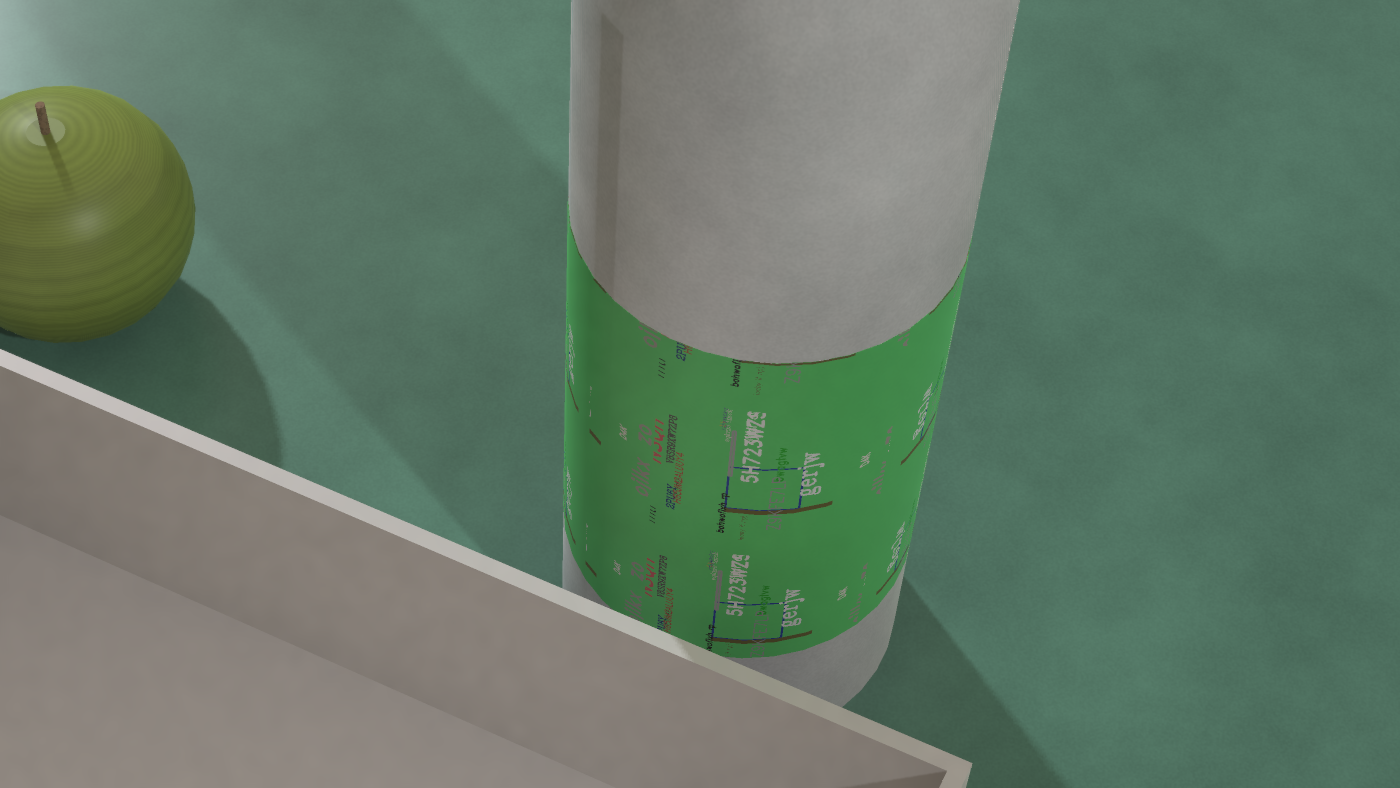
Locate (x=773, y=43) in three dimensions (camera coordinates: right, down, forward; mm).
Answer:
(13, -64, 470)

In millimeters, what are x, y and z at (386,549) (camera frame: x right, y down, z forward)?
(-74, 36, 608)

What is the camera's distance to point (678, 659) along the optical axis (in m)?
0.587

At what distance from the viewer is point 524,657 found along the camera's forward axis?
617 millimetres

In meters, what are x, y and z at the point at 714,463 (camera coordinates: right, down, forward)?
(0.003, 0.015, 0.566)

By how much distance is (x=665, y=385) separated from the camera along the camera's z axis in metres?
0.551

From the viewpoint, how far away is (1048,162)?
2.582 feet

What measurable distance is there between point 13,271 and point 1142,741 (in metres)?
0.318

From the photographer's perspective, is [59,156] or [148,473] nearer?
[148,473]

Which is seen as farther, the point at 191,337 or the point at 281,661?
the point at 191,337

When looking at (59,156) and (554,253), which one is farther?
(554,253)

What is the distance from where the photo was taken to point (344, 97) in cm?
78.9

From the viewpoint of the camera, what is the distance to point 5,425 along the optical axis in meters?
0.647

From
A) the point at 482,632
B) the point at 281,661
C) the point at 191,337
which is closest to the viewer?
the point at 482,632

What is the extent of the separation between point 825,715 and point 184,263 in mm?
244

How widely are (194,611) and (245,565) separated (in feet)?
0.110

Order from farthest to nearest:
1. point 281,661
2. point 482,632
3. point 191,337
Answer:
point 191,337, point 281,661, point 482,632

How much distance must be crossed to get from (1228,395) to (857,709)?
152 mm

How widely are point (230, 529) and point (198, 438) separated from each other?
0.099 ft

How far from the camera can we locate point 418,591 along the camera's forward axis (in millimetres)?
616

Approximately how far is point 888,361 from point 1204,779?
0.176 meters

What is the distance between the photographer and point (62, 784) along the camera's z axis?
638 mm

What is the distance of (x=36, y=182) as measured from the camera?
67.8 cm
